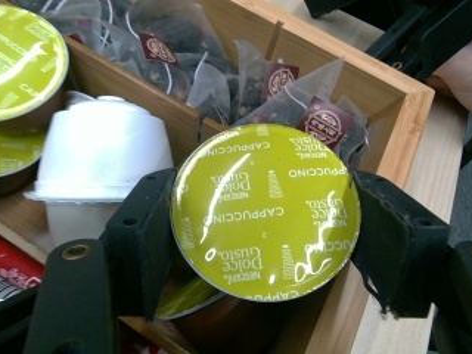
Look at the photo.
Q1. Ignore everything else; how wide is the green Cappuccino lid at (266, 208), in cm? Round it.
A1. 5 centimeters

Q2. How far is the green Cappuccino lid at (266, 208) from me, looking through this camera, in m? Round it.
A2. 0.08 meters

